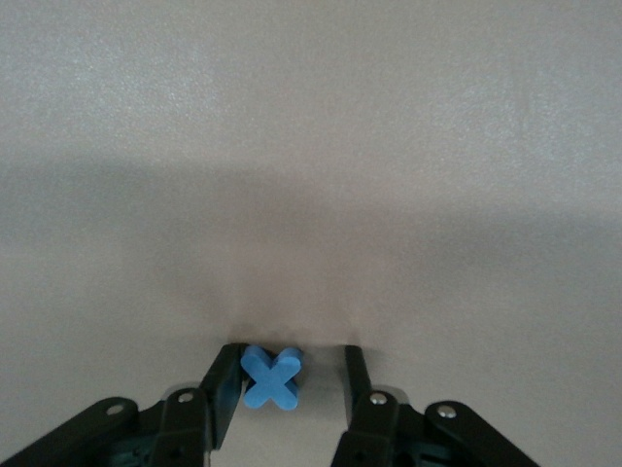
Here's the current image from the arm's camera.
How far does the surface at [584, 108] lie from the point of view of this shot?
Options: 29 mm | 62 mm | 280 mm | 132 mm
132 mm

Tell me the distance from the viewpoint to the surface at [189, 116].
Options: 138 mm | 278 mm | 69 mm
138 mm

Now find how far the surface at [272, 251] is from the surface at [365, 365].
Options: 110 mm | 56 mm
56 mm

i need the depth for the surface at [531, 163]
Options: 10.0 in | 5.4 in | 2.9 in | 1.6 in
5.4 in

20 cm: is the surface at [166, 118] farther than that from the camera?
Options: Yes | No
No

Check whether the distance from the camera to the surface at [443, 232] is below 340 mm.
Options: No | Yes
Yes

